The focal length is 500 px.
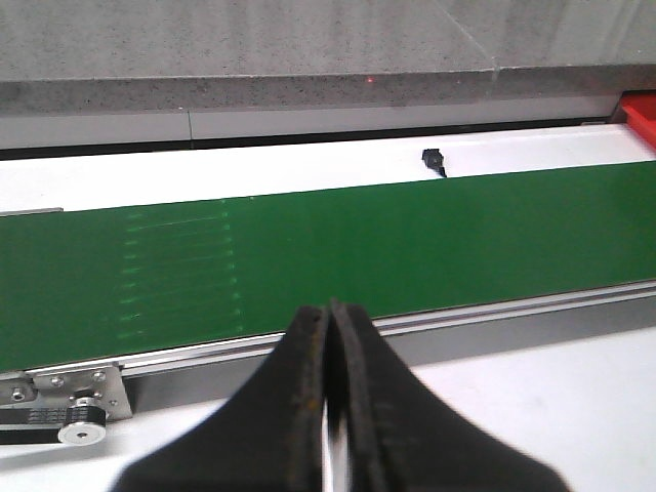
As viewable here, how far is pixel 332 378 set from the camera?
4.10 inches

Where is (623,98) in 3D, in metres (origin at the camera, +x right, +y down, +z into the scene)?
(0.419, -0.177, 0.720)

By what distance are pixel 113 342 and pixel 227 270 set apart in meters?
0.09

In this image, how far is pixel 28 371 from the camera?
310 millimetres

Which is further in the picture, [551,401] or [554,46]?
[554,46]

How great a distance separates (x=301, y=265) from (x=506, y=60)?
420mm

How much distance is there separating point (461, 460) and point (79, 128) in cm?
60.8

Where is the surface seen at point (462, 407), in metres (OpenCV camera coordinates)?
(0.103, 0.141, 0.388)

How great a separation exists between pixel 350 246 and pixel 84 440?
0.748ft

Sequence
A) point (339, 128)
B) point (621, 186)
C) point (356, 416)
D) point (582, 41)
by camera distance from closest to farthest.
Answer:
point (356, 416)
point (621, 186)
point (339, 128)
point (582, 41)

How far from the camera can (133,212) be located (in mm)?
422

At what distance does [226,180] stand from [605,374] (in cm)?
41.6

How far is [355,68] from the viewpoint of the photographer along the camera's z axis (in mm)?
595

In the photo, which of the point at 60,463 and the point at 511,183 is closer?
the point at 60,463

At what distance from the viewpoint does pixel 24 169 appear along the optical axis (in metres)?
0.56

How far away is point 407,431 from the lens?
0.07 m

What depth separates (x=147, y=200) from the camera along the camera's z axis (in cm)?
53.9

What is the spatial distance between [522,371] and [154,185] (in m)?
0.41

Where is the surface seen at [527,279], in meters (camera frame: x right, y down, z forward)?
(0.155, 0.044, 0.395)

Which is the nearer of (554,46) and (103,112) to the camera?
(103,112)

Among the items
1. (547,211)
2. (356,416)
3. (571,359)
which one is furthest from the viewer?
(547,211)

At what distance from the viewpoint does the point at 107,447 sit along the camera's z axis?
0.35 meters

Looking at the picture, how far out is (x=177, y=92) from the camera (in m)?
0.56
